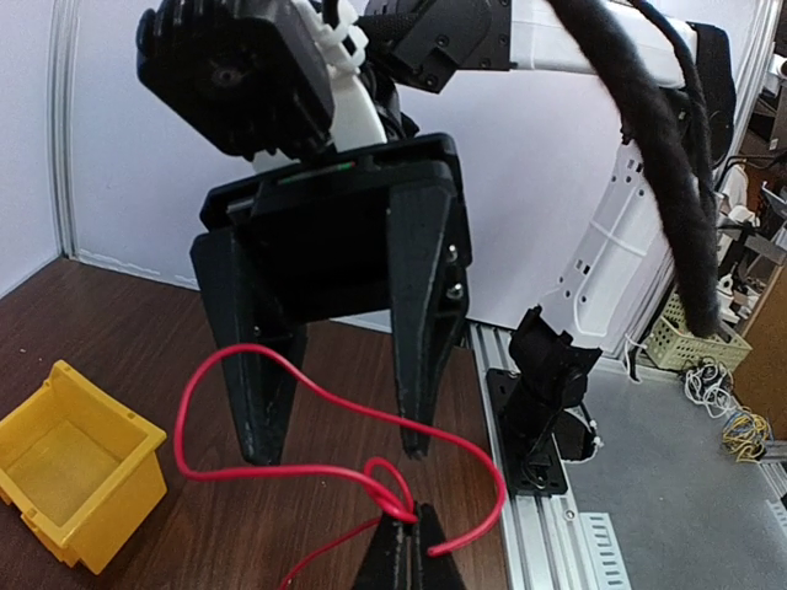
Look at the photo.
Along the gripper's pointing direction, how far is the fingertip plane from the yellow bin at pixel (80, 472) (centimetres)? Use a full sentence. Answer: The gripper's remaining advance to be level with the yellow bin at pixel (80, 472) is 12.0 centimetres.
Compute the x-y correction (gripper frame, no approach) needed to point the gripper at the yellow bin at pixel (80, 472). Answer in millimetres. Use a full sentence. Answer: The sideways and vertical offset from the gripper's axis to the yellow bin at pixel (80, 472) is 289 millimetres left and 158 millimetres down.
